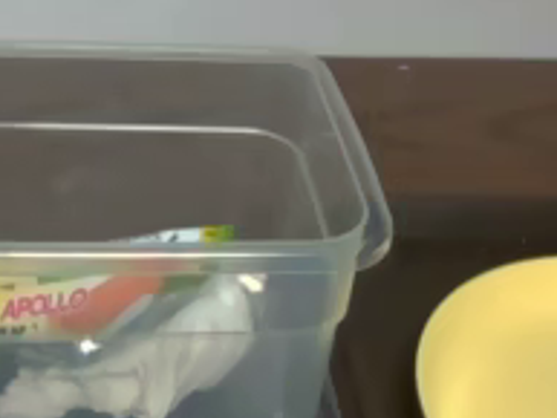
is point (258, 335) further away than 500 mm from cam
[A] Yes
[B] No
B
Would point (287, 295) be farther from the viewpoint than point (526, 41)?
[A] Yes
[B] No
B
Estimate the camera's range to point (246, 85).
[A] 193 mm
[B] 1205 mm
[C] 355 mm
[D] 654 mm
C
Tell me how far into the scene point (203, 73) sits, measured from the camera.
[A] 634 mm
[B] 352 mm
B
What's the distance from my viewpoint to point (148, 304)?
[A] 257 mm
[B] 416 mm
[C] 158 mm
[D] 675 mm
A
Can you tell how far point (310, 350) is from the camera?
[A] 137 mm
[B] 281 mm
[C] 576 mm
B
